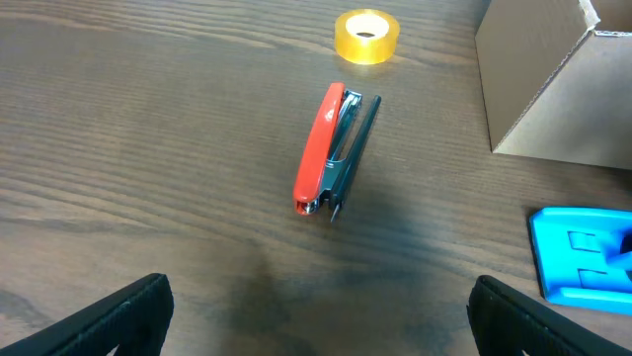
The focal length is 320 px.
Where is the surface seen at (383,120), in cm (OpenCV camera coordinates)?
(4.9, -4.4, 24.4)

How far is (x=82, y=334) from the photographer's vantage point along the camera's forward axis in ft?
0.207

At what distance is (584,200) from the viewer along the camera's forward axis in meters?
0.209

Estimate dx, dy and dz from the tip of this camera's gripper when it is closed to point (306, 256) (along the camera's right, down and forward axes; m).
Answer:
(-0.006, 0.012, 0.094)

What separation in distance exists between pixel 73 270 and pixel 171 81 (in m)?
0.157

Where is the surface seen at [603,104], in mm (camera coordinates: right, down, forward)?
(158, -41, 177)

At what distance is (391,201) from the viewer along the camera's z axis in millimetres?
208

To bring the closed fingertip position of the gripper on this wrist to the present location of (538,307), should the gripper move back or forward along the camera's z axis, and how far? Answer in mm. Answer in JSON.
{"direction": "back", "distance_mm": 22}

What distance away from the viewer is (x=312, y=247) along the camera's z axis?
0.192 metres

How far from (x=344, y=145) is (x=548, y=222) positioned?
134 mm

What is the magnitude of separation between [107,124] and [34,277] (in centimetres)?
11.4

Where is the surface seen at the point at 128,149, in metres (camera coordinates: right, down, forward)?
(-0.136, -0.021, 0.229)

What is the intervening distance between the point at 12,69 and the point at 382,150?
31.7 cm

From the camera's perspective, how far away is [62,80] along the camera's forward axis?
26.4 cm

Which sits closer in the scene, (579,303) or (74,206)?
(579,303)

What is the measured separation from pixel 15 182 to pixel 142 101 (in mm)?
99

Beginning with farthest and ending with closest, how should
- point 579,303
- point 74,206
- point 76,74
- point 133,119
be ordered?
point 76,74, point 133,119, point 74,206, point 579,303

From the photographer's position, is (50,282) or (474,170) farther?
(474,170)

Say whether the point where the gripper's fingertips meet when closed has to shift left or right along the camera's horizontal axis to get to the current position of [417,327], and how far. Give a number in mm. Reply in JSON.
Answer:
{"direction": "right", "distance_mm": 53}

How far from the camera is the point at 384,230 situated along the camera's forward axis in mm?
198

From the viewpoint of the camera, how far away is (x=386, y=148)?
0.230m

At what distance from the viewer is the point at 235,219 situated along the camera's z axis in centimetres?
20.1

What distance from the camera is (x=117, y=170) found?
8.65 inches

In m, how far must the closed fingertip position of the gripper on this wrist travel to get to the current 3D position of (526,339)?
0.054

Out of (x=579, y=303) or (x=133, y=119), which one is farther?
(x=133, y=119)

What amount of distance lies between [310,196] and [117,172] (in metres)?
0.138

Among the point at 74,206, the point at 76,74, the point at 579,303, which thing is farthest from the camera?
the point at 76,74
